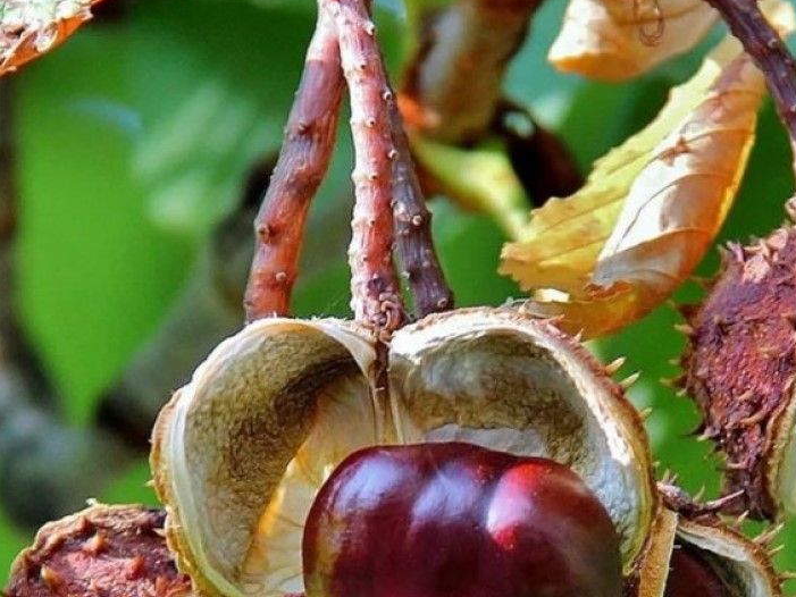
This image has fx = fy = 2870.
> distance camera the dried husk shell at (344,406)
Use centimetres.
31 cm.
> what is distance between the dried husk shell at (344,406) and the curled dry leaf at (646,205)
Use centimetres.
7 cm.
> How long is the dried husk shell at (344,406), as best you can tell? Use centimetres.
5 cm.
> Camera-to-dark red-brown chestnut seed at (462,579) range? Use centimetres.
28 cm.
